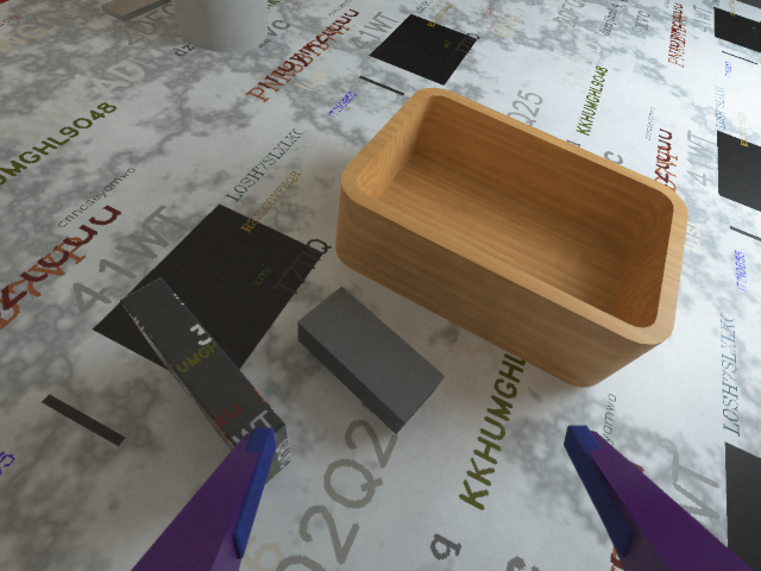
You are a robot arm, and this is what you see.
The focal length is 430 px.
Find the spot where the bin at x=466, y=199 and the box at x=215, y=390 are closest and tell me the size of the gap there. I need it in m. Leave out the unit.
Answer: 0.09
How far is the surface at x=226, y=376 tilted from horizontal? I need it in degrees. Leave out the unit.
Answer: 0
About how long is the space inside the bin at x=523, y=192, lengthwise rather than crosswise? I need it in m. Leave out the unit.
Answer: 0.16
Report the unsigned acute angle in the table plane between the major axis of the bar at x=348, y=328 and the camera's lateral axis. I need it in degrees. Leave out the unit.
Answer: 42
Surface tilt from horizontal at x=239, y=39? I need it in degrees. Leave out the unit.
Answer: 86
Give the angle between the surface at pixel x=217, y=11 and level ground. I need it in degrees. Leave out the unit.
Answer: 86
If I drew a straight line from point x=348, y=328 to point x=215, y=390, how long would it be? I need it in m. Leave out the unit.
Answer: 0.08
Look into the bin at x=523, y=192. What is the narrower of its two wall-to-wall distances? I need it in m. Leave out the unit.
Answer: 0.10
